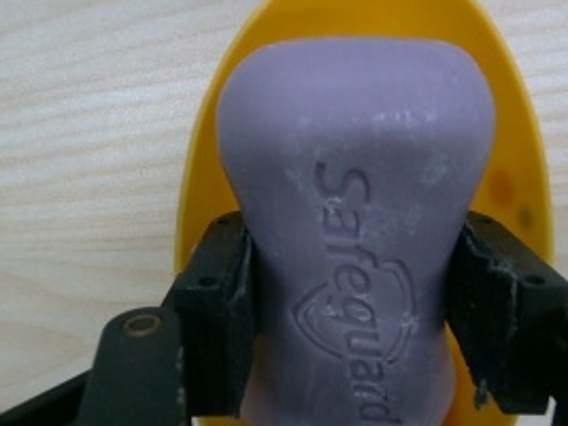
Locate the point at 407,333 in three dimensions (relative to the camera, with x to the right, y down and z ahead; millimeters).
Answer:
(22, 22, 82)

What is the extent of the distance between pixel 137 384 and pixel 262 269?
0.03 meters

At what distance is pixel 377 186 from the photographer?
2.85 inches

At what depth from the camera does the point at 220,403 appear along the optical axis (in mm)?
76

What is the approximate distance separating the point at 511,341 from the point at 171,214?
111 millimetres

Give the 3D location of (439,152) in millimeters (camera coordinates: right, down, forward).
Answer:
(24, -10, 71)

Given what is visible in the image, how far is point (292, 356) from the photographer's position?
0.09 metres

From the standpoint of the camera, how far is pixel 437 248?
0.264 feet

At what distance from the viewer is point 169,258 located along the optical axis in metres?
0.15

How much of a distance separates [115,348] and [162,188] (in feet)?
0.30

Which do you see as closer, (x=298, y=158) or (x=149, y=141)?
(x=298, y=158)

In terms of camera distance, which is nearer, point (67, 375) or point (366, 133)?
point (366, 133)

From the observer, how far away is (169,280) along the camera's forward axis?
0.15 m

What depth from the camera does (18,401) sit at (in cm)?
15.9

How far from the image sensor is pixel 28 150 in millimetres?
155

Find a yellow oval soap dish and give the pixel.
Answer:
(511, 137)
